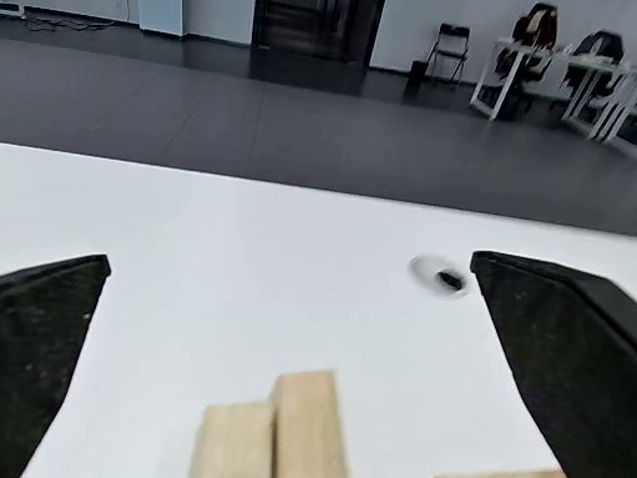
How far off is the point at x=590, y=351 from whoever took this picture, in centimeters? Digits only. 6.1
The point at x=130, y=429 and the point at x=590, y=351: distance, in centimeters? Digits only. 20.8
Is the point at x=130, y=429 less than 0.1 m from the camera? no
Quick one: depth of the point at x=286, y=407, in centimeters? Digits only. 19.7
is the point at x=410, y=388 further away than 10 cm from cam yes
